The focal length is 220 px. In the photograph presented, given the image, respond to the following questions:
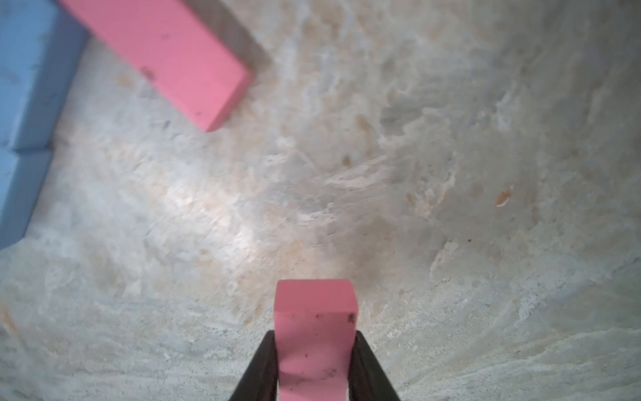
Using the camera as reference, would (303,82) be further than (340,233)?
No

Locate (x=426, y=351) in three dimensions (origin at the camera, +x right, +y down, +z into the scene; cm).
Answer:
(8.4, 9.5, 16.4)

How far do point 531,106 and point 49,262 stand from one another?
269mm

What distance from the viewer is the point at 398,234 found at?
0.420 feet

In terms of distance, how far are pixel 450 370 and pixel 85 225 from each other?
260 mm

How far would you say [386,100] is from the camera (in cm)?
10.2

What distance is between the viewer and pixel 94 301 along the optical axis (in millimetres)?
144

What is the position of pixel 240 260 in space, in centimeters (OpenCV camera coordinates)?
(-4.2, 2.7, 13.4)

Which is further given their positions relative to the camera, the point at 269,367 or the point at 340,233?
the point at 340,233

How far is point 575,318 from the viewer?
0.152 m

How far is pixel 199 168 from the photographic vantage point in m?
0.114

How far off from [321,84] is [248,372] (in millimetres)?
107

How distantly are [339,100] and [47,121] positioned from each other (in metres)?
0.132

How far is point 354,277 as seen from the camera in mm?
139

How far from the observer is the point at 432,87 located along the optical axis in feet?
0.329

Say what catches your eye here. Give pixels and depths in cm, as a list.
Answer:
- pink block [314,347]: 8.1 cm
- stone-patterned tabletop [450,173]: 11.5 cm

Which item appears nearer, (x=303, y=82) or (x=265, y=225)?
(x=303, y=82)

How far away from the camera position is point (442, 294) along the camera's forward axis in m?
0.145
